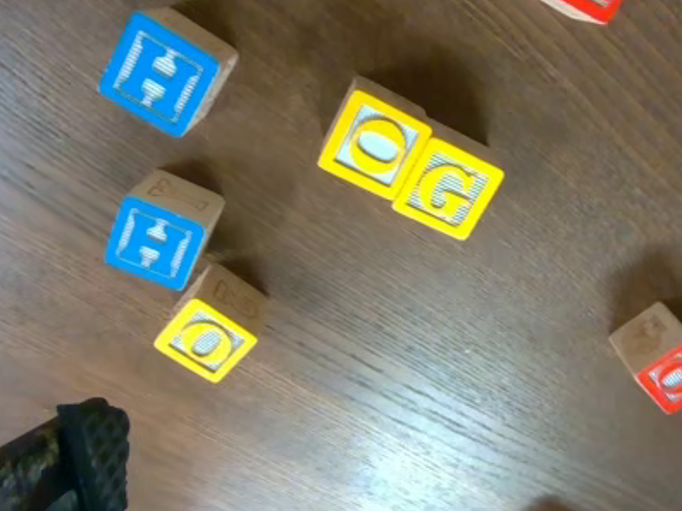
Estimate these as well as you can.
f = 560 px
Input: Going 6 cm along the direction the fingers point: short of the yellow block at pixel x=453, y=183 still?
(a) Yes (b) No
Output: a
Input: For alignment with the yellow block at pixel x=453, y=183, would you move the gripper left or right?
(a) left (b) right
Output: b
